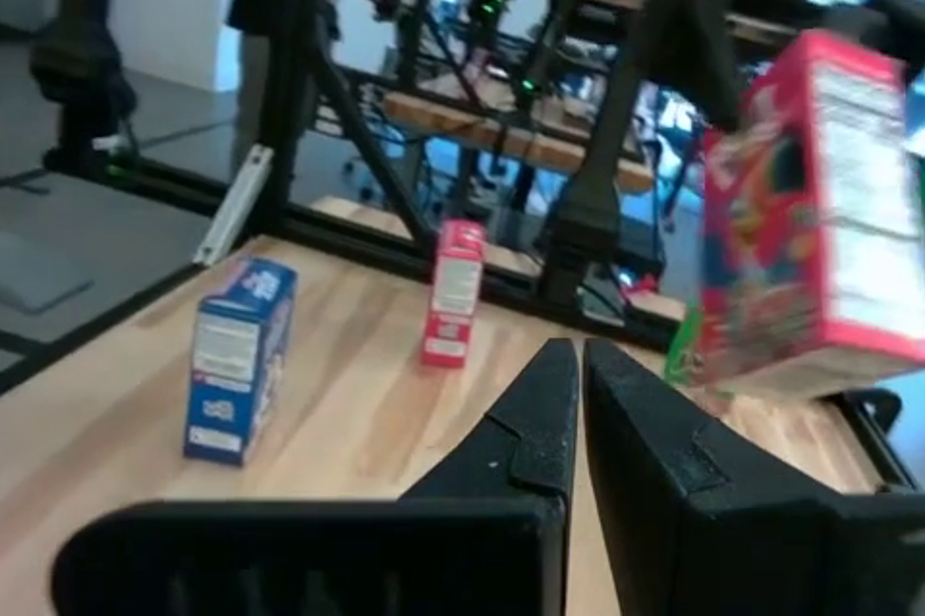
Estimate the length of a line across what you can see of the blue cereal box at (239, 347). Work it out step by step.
Actual size ≈ 13.7 cm
Endpoints: (223, 463), (252, 258)
Size in pixels = √((252 - 223)² + (463 - 258)²) = 207 px
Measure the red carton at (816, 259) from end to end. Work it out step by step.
Actual size ≈ 12.9 cm
Endpoints: (816, 31), (816, 394)
Size in pixels = 394 - 31 = 363 px
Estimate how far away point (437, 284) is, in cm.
56.7
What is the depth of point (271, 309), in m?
0.39
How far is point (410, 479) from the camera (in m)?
0.46
